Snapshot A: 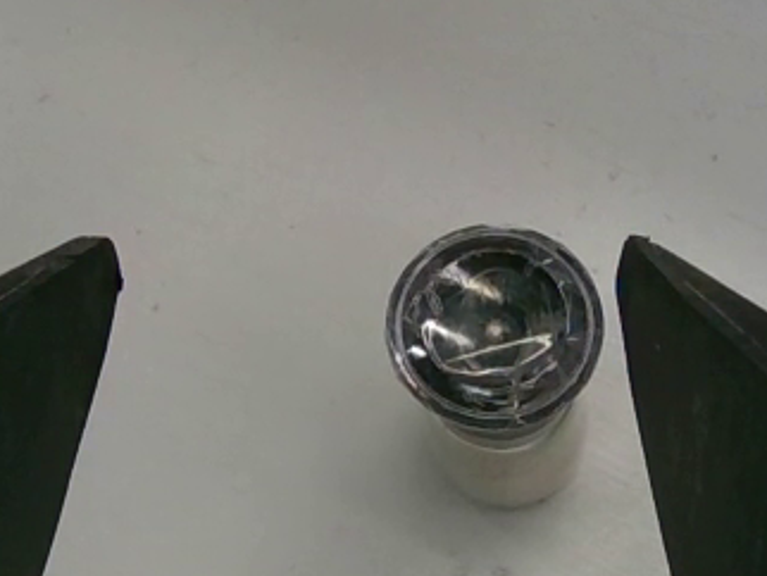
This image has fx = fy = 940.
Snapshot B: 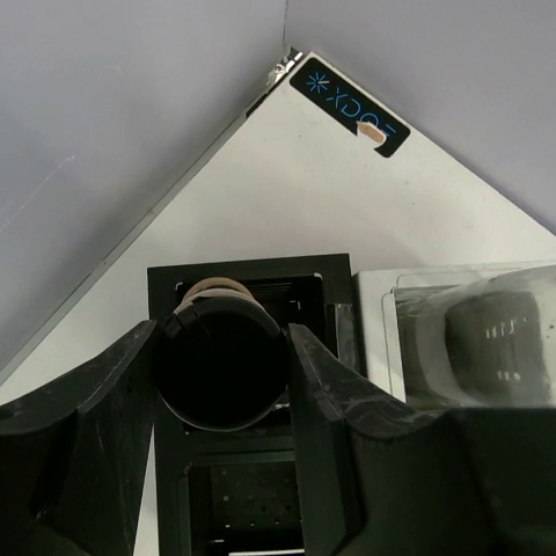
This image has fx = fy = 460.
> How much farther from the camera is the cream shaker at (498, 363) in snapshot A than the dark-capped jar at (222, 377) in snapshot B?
13.1 cm
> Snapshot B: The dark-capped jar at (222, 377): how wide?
approximately 4.1 cm
